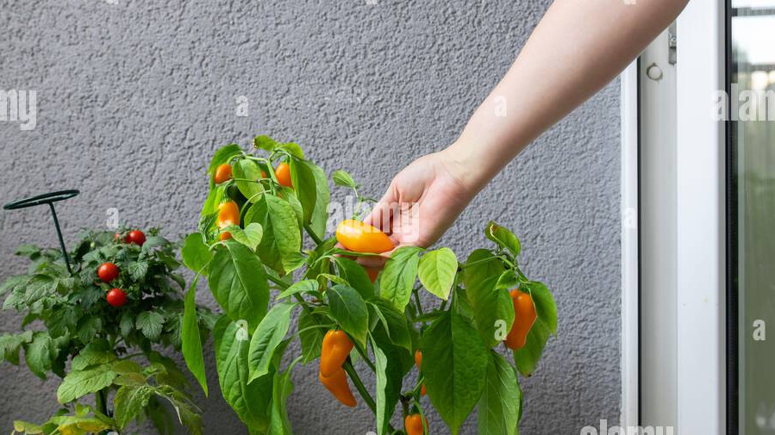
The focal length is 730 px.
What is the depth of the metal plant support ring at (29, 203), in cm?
90.6
